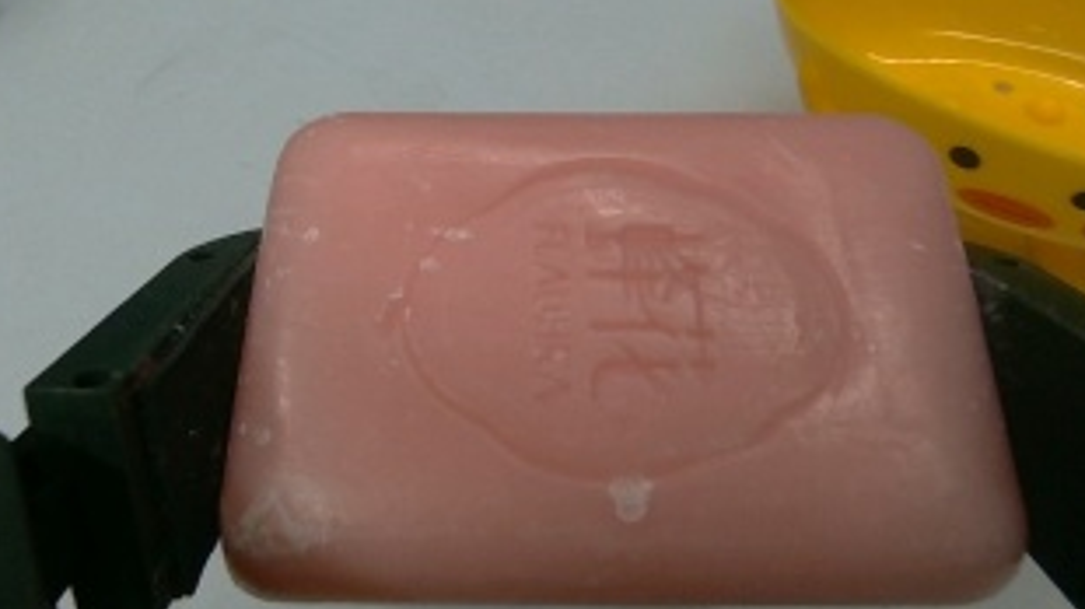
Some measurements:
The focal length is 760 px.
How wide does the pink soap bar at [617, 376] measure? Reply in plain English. The pink soap bar at [617, 376] measures 51mm across.
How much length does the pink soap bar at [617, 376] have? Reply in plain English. The length of the pink soap bar at [617, 376] is about 76mm.
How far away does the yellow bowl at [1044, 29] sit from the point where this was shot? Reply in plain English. Relative to the camera, the yellow bowl at [1044, 29] sits at a depth of 177mm.
